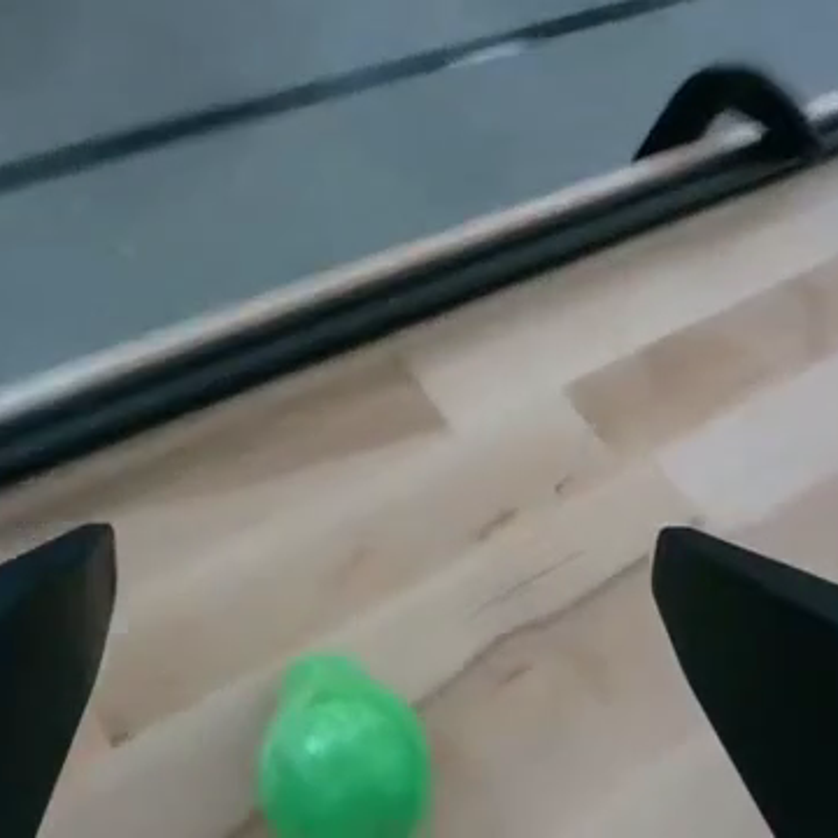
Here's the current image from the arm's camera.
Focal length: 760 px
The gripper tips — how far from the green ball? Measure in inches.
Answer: 4.5 inches
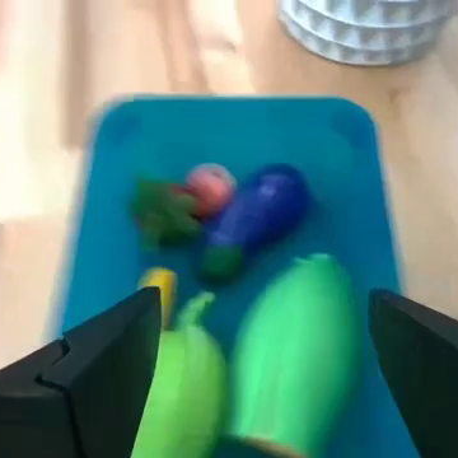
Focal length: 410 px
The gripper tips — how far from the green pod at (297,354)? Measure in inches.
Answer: 2.4 inches
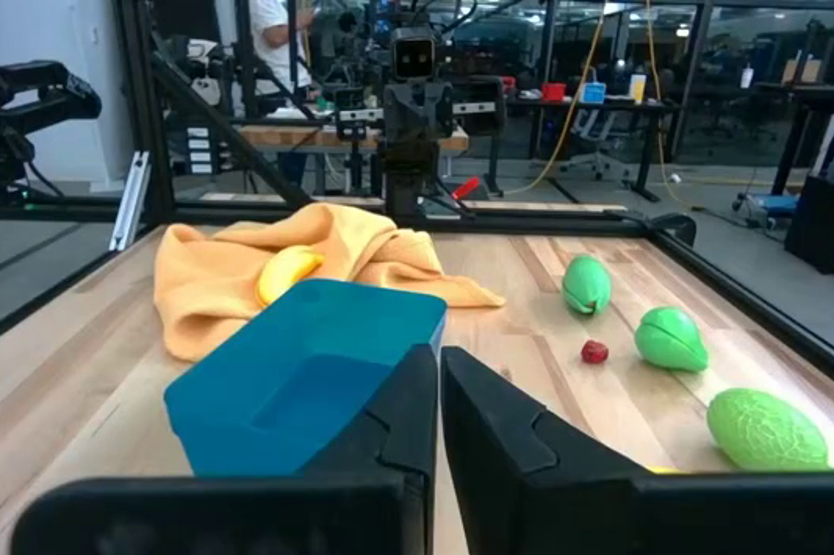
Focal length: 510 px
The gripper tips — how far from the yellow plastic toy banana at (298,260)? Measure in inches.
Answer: 17.2 inches
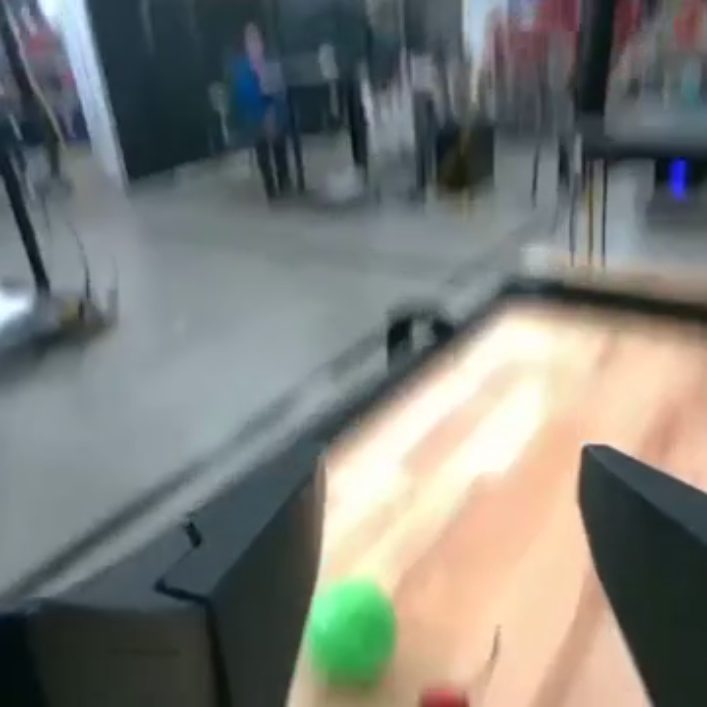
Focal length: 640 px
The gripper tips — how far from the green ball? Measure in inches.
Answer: 9.3 inches
